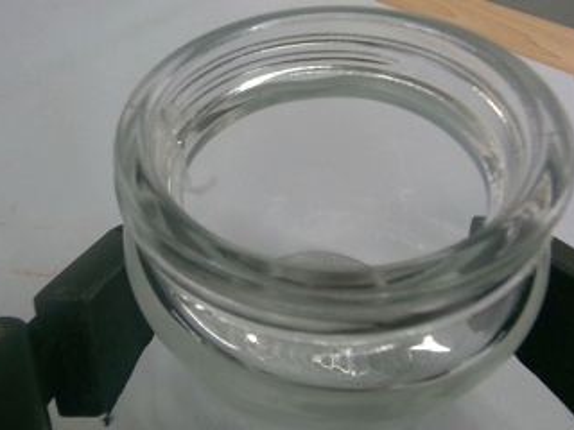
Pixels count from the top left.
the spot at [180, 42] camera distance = 267mm
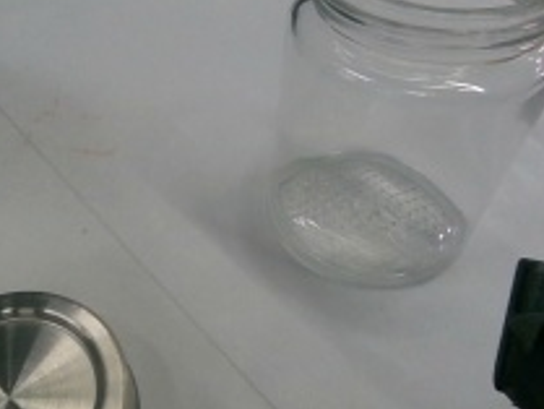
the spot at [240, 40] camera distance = 311mm
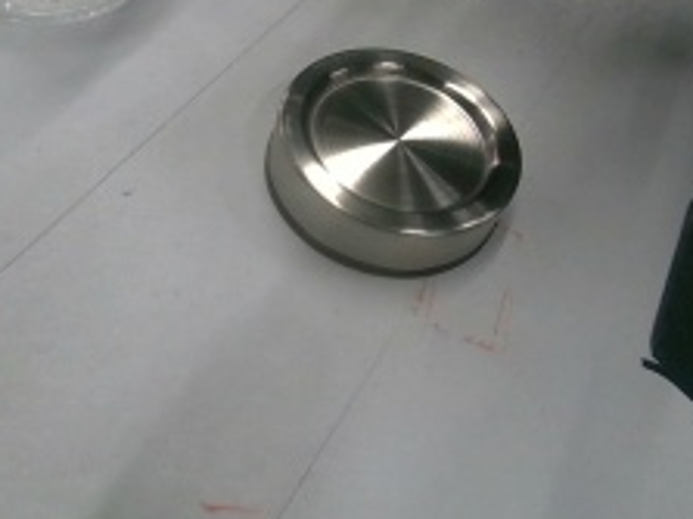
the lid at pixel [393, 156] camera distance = 193mm
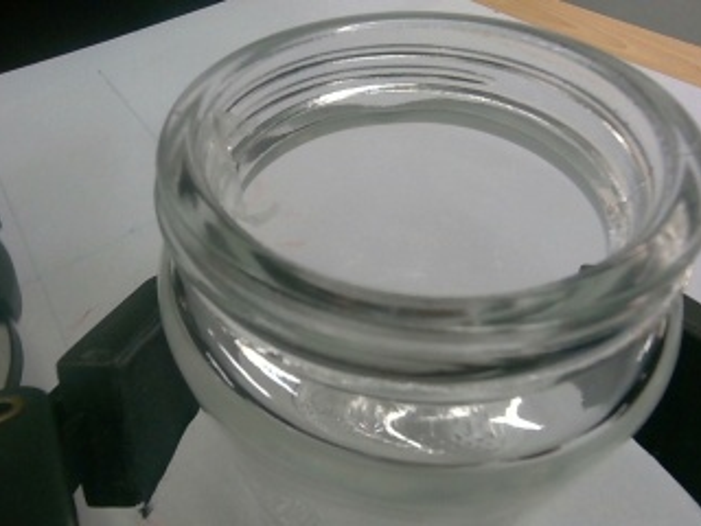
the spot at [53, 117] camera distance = 339mm
